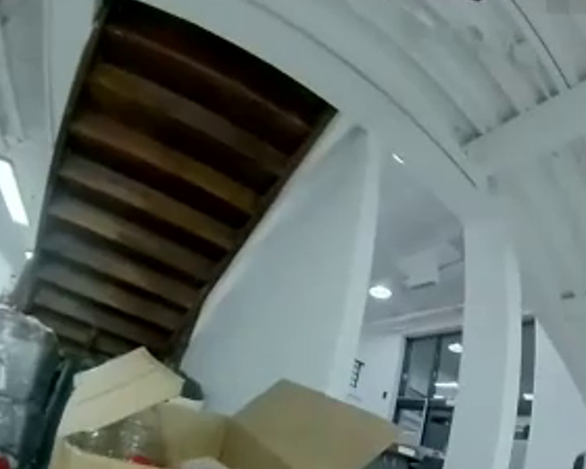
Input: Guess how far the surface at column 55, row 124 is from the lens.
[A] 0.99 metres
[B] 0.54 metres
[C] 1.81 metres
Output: [C]
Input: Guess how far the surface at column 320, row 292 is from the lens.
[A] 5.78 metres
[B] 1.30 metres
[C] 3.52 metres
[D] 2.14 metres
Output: [B]
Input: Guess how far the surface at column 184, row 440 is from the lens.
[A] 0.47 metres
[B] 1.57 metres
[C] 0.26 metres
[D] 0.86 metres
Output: [D]
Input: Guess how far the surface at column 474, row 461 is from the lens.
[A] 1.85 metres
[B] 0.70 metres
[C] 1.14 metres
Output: [C]
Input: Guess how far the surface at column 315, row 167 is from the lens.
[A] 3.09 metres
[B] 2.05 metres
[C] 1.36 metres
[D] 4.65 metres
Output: [B]
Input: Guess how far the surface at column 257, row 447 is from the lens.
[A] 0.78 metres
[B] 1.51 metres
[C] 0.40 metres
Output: [A]
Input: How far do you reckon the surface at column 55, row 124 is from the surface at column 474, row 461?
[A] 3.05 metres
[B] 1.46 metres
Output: [A]
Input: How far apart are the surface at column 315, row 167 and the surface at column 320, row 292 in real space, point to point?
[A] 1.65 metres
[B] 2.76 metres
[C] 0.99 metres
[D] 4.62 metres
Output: [C]
